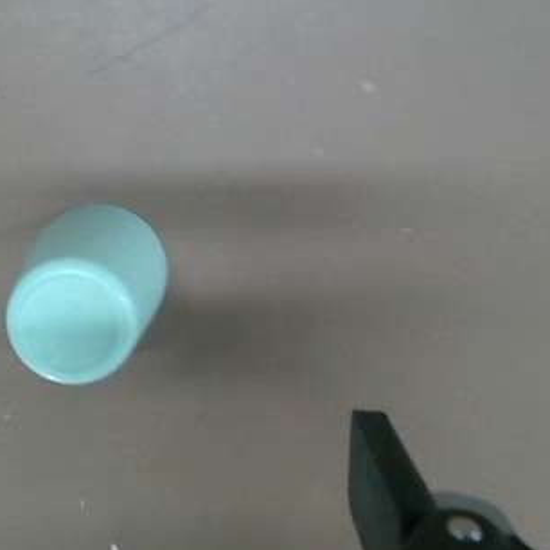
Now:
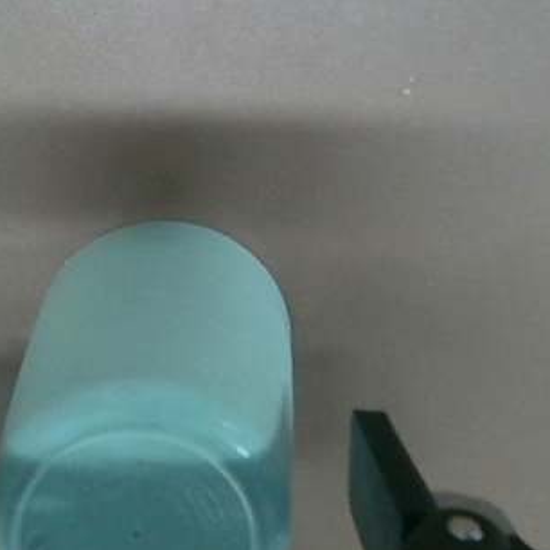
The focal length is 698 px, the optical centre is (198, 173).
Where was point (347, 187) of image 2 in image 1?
[188, 179]
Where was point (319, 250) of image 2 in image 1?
[176, 214]
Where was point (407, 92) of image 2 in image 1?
[213, 126]
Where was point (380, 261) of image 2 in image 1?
[210, 217]
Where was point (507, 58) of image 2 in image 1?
[264, 104]
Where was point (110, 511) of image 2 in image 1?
[56, 312]
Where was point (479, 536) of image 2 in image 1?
on the gripper
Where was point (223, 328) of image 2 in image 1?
[111, 244]
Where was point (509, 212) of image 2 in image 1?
[276, 185]
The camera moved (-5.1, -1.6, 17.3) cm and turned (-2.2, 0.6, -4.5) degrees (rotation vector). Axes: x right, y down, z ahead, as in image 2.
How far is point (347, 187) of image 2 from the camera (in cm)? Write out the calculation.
Match in image 1: (188, 179)
Lens distortion: small
With the camera's turn undone = (188, 179) rotated by (2.2, -0.6, 4.5) degrees = (181, 151)
Parallax in x = 181 − 347 = -166 px
Pixels from centre = 181 − 198 = -17 px
Depth = (focal length × move right − pixels from centre × move ahead) ÷ parallax = (698 × (-5.1) − (-17) × 17.3) ÷ (-166) = (-3559.8 − (-294.1)) ÷ (-166) = -3265.7 ÷ (-166) = 19.7 cm
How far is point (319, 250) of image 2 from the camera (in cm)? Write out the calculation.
Match in image 1: (176, 214)
Lens distortion: small
With the camera's turn undone = (176, 214) rotated by (2.2, -0.6, 4.5) degrees = (167, 185)
Parallax in x = 167 − 319 = -152 px
Pixels from centre = 167 − 198 = -31 px
Depth = (focal length × move right − pixels from centre × move ahead) ÷ parallax = (698 × (-5.1) − (-31) × 17.3) ÷ (-152) = (-3559.8 − (-536.3)) ÷ (-152) = -3023.5 ÷ (-152) = 19.9 cm
